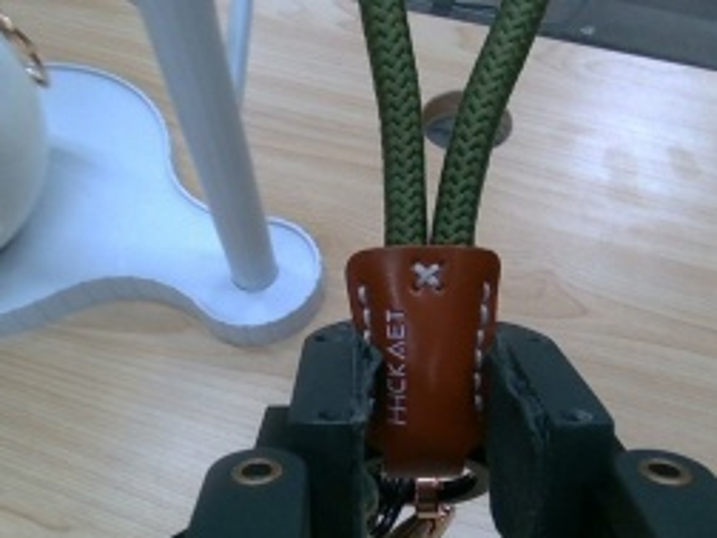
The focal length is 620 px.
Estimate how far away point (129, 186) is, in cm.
29.7
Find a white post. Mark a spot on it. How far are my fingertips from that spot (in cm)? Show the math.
Where the fingertips would meet: at (423, 377), depth ≈ 11.2 cm
White post: at (200, 98), depth ≈ 18.2 cm
Forward = object depth - fingertip depth = 18.2 - 11.2 = 7.0 cm
Right of the fingertips ≈ -6.0 cm
Down from the fingertips ≈ -7.8 cm
Total distance = √(forward² + right² + down²) = √(7.0² + (-6.0)² + (-7.8)²) = 12.1 cm
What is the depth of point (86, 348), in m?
0.267
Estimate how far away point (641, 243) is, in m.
0.290
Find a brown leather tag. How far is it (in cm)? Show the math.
Location: (419, 288)
Opposite edges: (423, 246), (423, 476)
Size in the image = 476 - 246 = 230 px
Real size ≈ 3.4 cm
Distance = focal length · real size / size in the image = 620 · 3.4 / 230 = 9.2 cm
